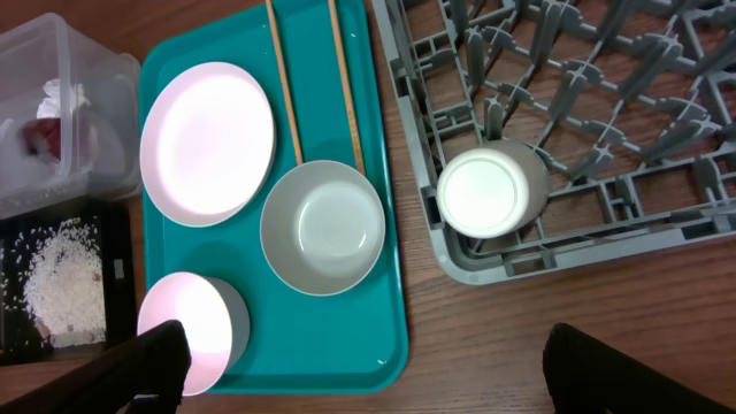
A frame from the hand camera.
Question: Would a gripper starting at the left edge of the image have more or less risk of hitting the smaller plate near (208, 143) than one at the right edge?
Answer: more

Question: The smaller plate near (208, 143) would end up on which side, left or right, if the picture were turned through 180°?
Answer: right

